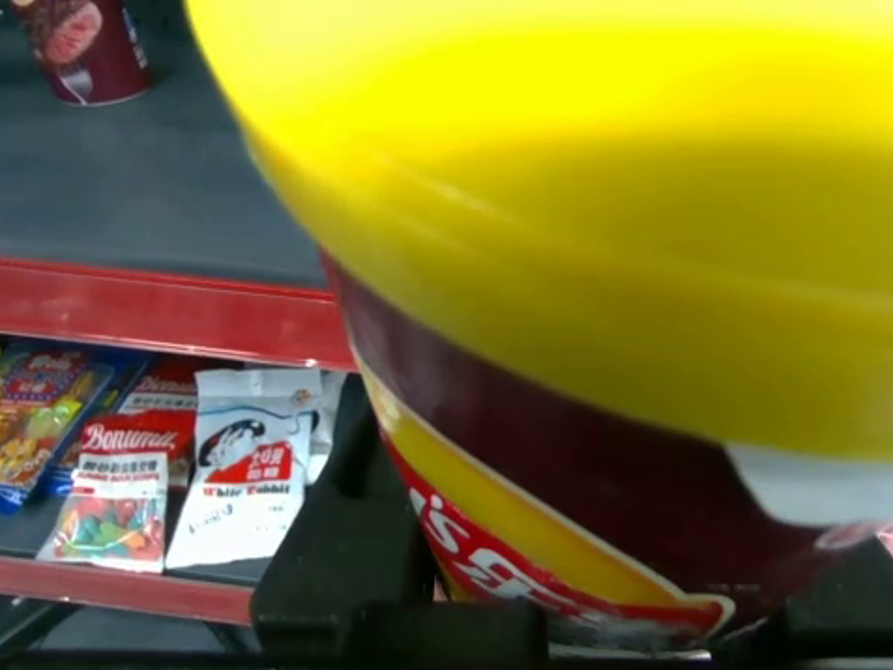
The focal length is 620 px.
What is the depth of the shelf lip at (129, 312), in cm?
31.8
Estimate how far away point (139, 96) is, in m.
0.442
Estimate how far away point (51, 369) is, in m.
0.738
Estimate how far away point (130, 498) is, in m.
0.636
